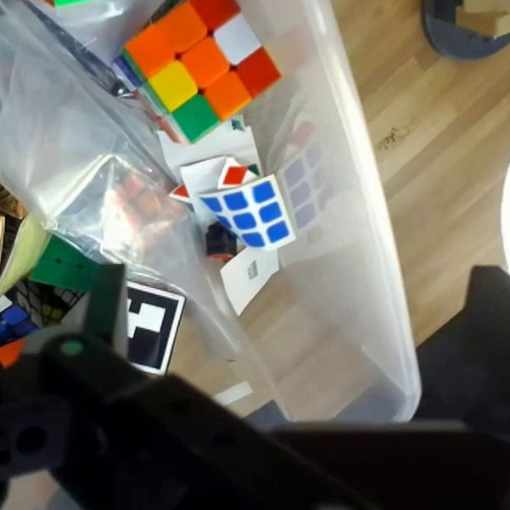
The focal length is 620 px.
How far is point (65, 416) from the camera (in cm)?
11.0
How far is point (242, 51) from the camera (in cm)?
29.6
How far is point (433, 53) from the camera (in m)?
0.624
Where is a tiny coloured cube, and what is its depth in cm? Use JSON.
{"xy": [199, 64], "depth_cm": 29.3}
